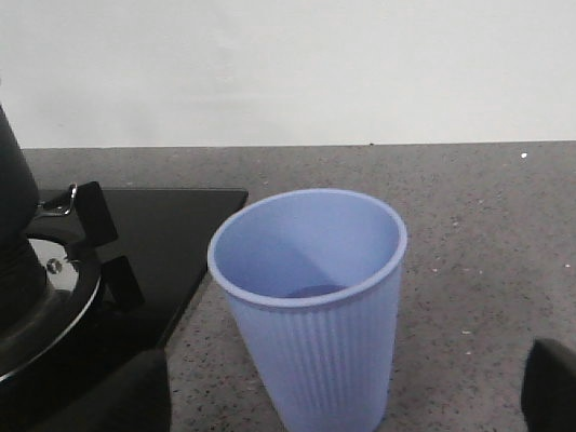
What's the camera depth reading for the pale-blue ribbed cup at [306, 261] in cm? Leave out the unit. 27.0
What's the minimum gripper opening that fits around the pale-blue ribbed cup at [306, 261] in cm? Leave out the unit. 6.9
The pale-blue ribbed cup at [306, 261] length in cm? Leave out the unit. 11.7
